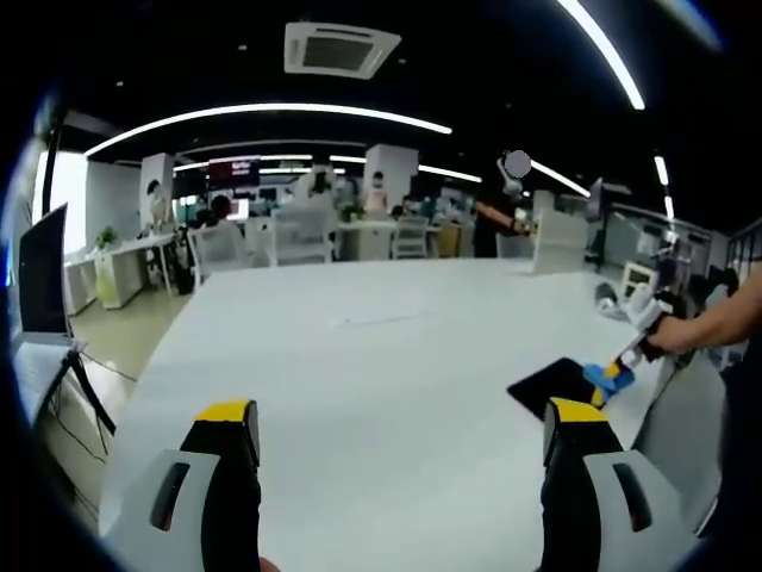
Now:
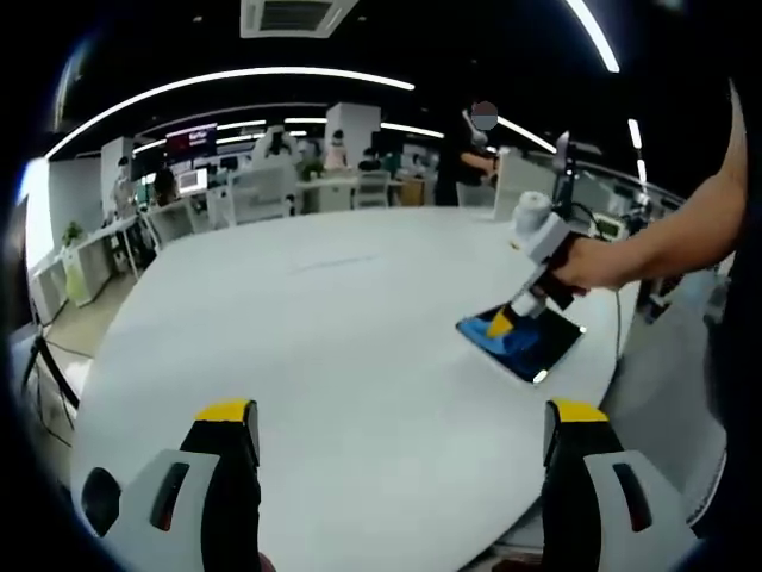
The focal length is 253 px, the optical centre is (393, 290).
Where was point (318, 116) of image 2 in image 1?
[357, 155]
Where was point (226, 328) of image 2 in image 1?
[283, 378]
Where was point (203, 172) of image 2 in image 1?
[244, 202]
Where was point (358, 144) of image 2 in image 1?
[398, 188]
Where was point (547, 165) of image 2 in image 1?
[579, 209]
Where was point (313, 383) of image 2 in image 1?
[377, 441]
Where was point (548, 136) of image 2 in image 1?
[580, 179]
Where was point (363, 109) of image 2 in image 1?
[402, 151]
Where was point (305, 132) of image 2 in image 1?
[344, 170]
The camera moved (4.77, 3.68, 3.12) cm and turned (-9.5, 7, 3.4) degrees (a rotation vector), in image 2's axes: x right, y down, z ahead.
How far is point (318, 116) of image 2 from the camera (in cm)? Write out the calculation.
Same point in image 1: (357, 155)
Lens distortion: too large to triangulate
Depth ≈ 480.7 cm
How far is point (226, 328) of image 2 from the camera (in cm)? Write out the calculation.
Same point in image 1: (283, 378)
Lens distortion: too large to triangulate
Depth ≈ 34.3 cm
